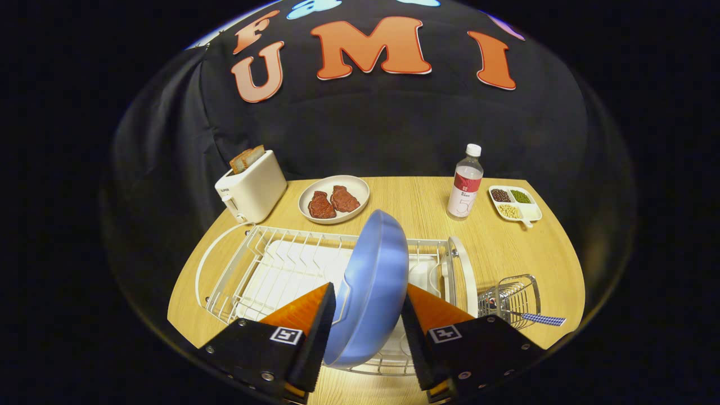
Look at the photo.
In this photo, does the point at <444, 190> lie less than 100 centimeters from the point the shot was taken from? yes
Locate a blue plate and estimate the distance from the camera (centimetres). <374, 282>, 9.9 centimeters
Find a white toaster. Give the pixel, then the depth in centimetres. <252, 188>, 39.3 centimeters
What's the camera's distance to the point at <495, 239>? 32.8 centimeters
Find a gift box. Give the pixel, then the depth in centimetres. not in view
